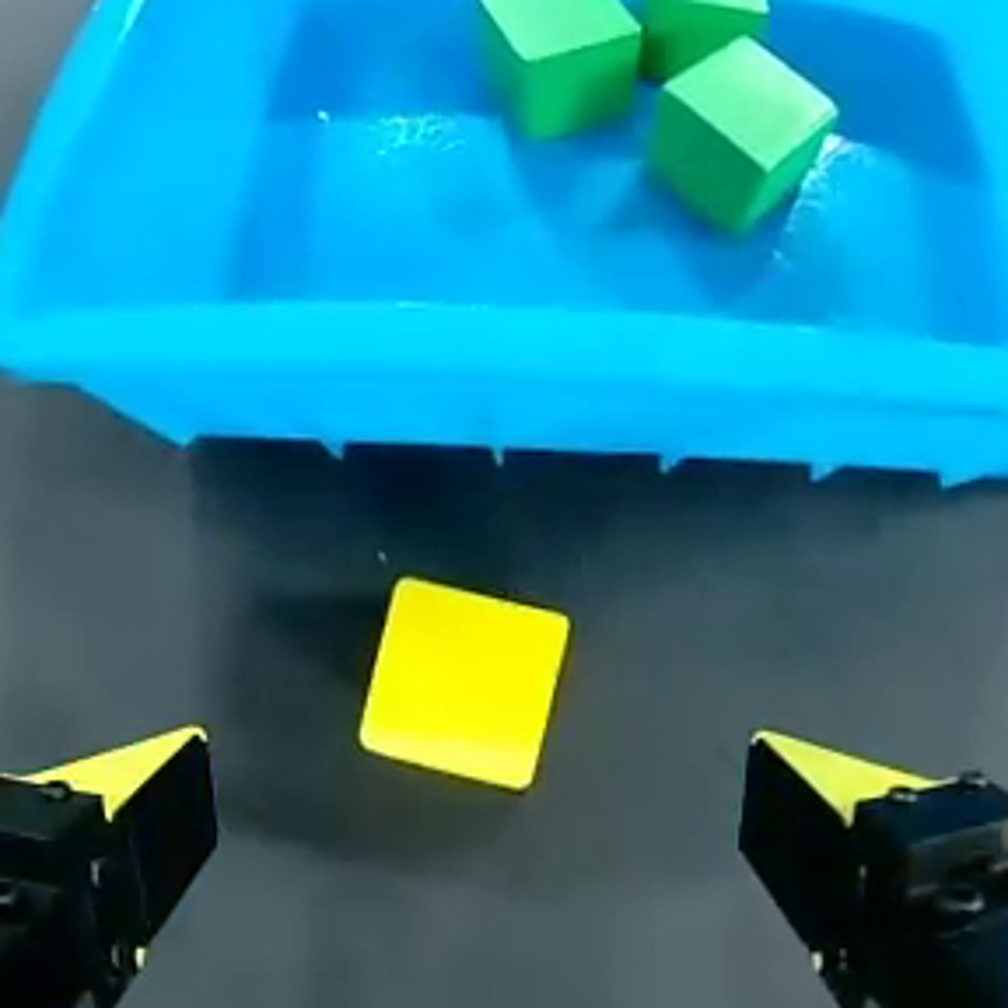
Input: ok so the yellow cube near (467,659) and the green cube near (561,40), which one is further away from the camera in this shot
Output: I'd go with the green cube.
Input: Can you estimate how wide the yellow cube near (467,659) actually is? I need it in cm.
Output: Probably around 3 centimeters.
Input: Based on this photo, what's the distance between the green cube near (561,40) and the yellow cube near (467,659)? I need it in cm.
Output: 13 centimeters
